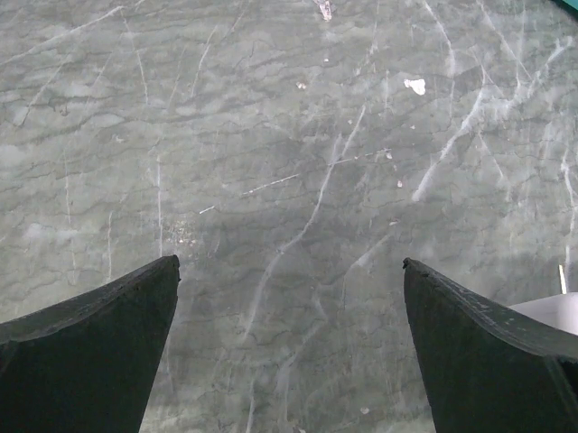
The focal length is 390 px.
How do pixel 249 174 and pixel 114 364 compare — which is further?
pixel 249 174

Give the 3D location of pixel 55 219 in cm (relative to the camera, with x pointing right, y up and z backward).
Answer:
(-10.7, -0.1, -18.3)

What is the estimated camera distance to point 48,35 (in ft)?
0.720

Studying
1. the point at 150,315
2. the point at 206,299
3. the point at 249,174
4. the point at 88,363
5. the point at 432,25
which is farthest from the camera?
the point at 432,25

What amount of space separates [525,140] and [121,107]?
0.214 meters

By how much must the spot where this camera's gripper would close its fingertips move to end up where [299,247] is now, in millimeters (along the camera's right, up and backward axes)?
(4, 4, -31)

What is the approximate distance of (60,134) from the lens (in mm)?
198

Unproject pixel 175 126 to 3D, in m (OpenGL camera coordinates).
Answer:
(-0.057, 0.046, -0.201)

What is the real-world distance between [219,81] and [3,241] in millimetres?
128

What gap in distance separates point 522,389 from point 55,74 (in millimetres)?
243

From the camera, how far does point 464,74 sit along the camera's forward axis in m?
0.217

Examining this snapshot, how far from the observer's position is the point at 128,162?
0.636ft

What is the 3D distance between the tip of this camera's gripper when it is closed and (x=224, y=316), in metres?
0.043

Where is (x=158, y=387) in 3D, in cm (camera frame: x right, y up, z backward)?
(-5.3, -7.0, -16.0)

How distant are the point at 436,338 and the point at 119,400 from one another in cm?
8.9

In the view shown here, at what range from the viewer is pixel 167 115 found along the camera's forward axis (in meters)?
0.203

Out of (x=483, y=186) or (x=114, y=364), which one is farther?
(x=483, y=186)

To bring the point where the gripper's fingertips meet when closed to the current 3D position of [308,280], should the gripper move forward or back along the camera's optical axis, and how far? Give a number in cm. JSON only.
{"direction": "forward", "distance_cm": 2.6}

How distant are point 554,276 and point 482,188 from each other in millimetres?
53

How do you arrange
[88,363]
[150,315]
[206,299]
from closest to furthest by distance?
1. [88,363]
2. [150,315]
3. [206,299]

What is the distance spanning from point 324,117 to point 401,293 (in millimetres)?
98

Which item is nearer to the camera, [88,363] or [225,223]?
[88,363]

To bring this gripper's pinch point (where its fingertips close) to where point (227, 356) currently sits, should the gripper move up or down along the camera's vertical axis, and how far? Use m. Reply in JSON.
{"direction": "down", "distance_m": 0.041}

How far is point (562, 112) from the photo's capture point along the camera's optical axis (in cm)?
20.9

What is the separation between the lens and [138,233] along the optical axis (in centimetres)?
18.2

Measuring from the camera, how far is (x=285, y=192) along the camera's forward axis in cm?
19.0

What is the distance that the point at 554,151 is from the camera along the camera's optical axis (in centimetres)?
20.1
